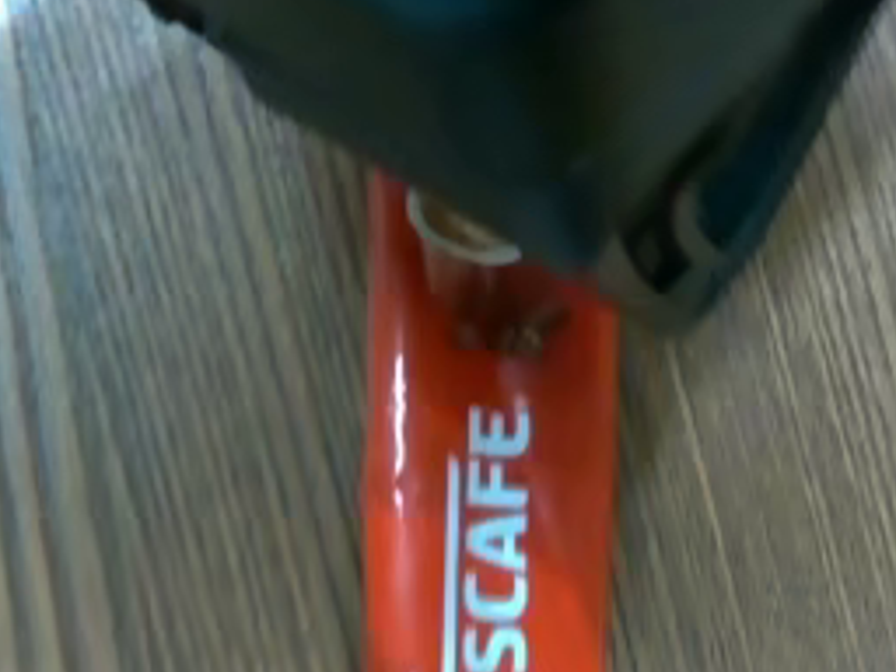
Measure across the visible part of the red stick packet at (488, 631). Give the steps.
Actual size ≈ 2.7 cm
Edge pixels: (368, 624), (602, 639)
Apparent size = √((602 − 368)² + (639 − 624)²) = 234 px
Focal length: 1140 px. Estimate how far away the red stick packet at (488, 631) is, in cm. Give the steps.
Depth = focal length × actual size / apparent size = 1140 × 2.7 / 234 = 13.2 cm
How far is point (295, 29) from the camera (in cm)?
4.6
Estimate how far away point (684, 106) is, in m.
0.05
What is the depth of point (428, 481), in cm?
13.2
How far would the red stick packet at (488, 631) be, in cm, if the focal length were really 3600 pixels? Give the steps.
Depth = focal length × actual size / apparent size = 3600 × 2.7 / 234 = 41.5 cm
